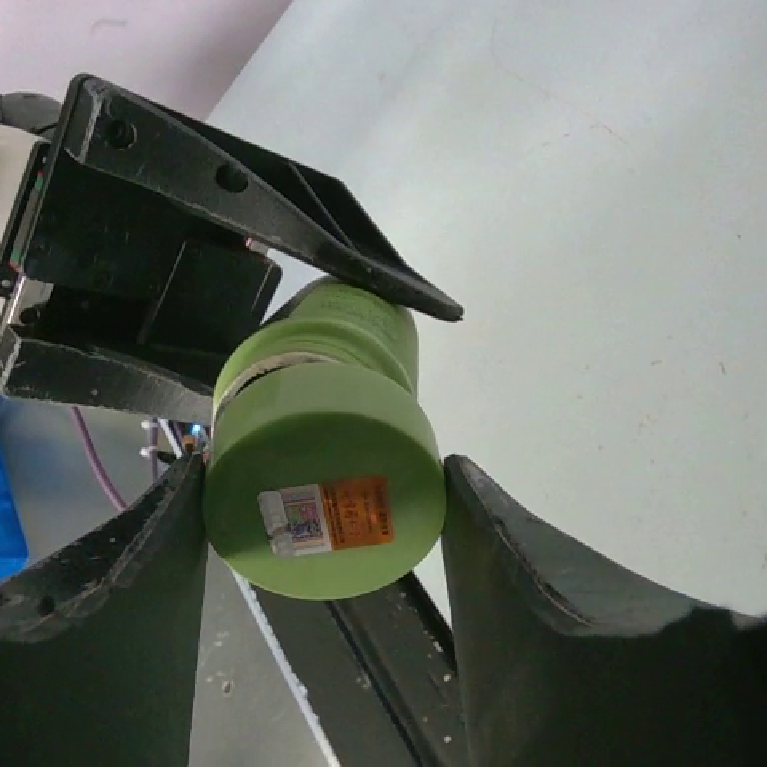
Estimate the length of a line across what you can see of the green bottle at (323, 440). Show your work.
Actual size ≈ 4.2 cm
Opposite edges: (209, 460), (428, 423)
Size in pixels = √((428 - 209)² + (460 - 423)²) = 222 px
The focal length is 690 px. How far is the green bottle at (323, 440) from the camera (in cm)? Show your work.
Depth = focal length · actual size / size in pixels = 690 · 4.2 / 222 = 13.1 cm
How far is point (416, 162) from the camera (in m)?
0.56
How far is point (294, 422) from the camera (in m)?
0.12
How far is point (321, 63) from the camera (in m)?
0.65
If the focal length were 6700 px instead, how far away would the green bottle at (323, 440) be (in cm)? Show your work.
Depth = focal length · actual size / size in pixels = 6700 · 4.2 / 222 = 126.8 cm
